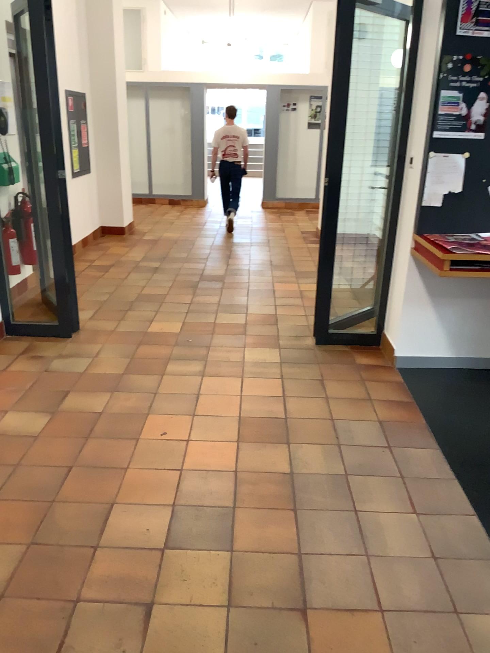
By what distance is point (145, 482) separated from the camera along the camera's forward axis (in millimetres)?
2406

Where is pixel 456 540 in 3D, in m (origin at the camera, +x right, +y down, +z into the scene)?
(0.82, 0.86, 2.11)

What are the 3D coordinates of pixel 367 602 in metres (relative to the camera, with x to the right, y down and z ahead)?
(0.41, 0.95, 1.83)

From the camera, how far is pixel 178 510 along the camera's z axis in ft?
7.34

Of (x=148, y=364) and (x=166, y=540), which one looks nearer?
(x=166, y=540)

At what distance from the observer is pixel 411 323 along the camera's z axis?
356cm

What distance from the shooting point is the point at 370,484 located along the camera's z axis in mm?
2428

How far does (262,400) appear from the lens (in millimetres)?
3156

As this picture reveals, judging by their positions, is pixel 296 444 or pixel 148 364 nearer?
pixel 296 444

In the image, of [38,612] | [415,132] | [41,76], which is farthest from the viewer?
[41,76]

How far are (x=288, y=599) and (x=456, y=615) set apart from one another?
55cm

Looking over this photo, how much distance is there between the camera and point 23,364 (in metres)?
3.55

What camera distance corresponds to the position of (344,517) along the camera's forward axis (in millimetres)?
2217

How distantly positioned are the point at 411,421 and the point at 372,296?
6.17ft

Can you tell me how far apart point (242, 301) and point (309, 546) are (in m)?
3.00

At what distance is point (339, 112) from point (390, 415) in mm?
1943

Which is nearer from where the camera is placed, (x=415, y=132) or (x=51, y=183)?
(x=415, y=132)

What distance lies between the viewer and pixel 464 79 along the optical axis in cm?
303

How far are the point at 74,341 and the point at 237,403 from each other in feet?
4.80

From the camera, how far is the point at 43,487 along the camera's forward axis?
2352mm

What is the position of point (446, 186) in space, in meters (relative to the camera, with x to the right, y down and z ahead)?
(1.19, -0.78, 3.19)

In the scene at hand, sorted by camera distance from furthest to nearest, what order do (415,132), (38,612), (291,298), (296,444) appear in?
1. (291,298)
2. (415,132)
3. (296,444)
4. (38,612)

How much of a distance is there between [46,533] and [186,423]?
0.96 m
